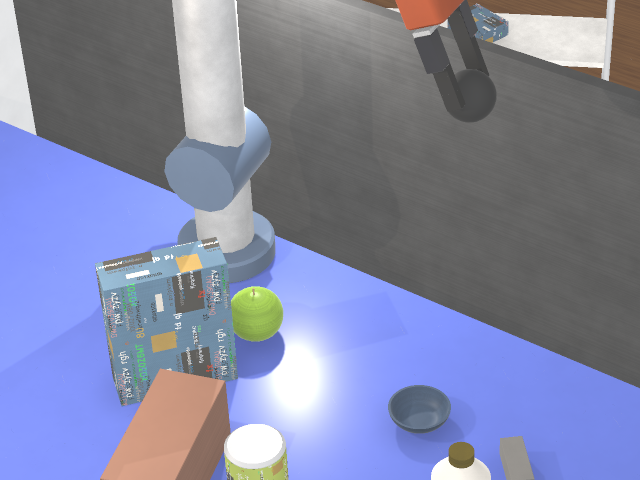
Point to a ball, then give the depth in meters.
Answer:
[475, 95], 2.077 meters

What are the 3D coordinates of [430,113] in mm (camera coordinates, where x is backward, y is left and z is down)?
(-2437, -159, -182)

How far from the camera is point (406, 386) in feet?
7.340

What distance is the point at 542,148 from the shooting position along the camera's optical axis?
2345 mm

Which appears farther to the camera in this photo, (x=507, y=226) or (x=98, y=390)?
(x=507, y=226)

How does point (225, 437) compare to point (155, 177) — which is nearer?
point (225, 437)

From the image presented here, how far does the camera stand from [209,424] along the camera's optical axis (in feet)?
6.825

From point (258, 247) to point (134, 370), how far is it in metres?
0.314

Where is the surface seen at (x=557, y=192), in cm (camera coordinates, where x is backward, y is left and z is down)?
(-237.3, -33.2, -6.6)

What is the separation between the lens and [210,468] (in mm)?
2113

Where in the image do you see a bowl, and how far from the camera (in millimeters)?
(419, 408), 2199 millimeters

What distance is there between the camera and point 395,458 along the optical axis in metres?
2.136

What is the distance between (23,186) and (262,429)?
0.768 metres

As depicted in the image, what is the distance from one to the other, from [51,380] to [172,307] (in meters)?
0.235

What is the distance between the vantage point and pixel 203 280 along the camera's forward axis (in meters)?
2.140

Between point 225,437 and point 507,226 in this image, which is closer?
point 225,437

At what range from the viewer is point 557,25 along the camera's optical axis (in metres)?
3.724

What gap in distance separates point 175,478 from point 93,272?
53.8 cm

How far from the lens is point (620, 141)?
2256mm
